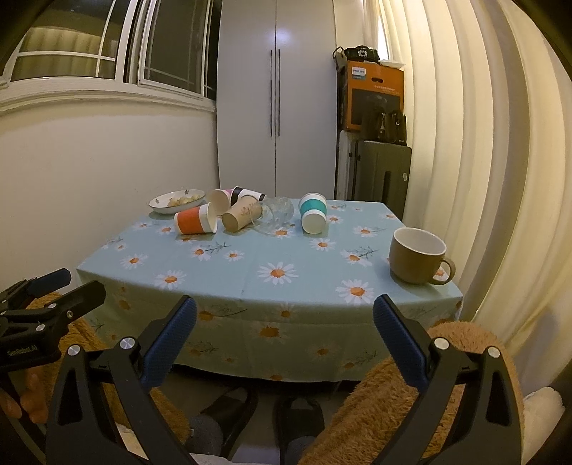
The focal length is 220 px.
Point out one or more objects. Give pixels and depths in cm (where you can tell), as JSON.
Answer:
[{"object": "brown mug", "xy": [417, 255], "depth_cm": 28.4}, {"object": "clear glass", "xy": [277, 213]}, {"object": "teal-banded cup", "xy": [313, 214], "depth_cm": 47.0}, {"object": "orange-banded cup", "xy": [196, 223], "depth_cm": 46.3}, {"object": "plain brown paper cup", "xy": [241, 215], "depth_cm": 49.5}]

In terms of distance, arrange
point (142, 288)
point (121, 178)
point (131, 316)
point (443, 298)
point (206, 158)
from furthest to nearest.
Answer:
point (206, 158) → point (121, 178) → point (131, 316) → point (142, 288) → point (443, 298)

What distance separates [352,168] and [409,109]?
61.0cm

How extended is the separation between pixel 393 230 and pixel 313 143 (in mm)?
1370

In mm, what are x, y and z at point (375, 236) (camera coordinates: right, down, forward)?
(216, -2, 479)

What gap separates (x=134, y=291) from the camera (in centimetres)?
32.4

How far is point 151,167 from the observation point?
3.130ft

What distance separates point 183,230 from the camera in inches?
18.70

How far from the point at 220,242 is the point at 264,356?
0.822 ft

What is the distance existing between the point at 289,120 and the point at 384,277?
1616mm

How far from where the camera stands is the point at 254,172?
1809 millimetres

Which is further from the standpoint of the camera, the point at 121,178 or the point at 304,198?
the point at 121,178

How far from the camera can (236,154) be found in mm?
1752

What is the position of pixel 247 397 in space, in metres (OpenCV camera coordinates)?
(-0.091, 0.407, 0.446)

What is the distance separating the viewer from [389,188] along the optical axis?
1257 mm

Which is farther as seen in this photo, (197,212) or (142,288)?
(197,212)

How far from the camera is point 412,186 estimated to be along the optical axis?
3.930 feet

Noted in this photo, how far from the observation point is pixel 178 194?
29.50 inches
